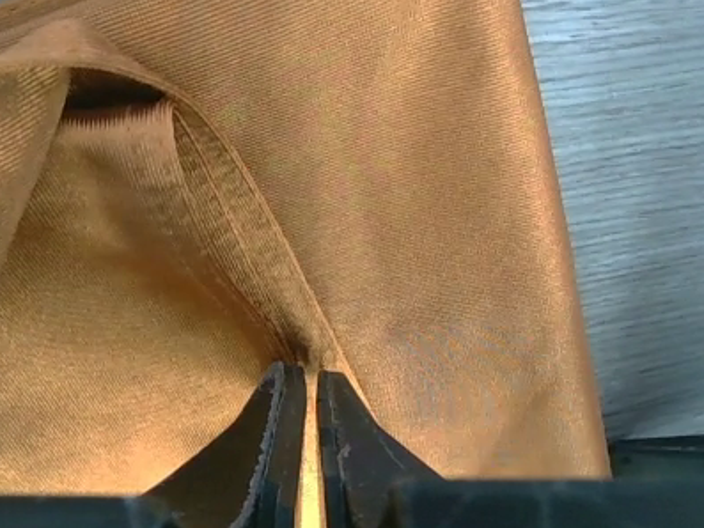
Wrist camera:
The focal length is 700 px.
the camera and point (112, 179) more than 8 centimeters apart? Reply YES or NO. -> YES
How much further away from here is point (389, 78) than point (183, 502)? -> 5.6 centimeters
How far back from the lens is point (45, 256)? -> 12.5 centimeters
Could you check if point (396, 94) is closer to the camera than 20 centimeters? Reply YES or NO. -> YES
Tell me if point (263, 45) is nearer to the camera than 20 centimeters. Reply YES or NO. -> YES
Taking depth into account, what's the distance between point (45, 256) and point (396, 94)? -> 7.2 centimeters
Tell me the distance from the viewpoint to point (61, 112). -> 11.5 centimeters
